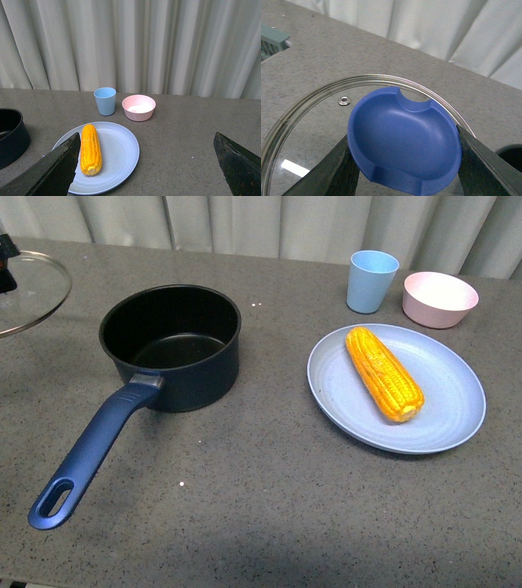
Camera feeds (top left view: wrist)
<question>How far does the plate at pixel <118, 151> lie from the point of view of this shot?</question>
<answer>about 44.0 centimeters</answer>
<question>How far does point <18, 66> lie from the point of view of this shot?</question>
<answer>about 71.9 centimeters</answer>
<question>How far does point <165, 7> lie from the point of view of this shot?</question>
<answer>about 56.9 centimeters</answer>
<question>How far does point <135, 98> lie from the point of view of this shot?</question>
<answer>about 64.4 centimeters</answer>
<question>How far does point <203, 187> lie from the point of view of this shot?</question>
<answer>about 35.8 centimeters</answer>
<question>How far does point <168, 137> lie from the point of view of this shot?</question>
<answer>about 49.5 centimeters</answer>
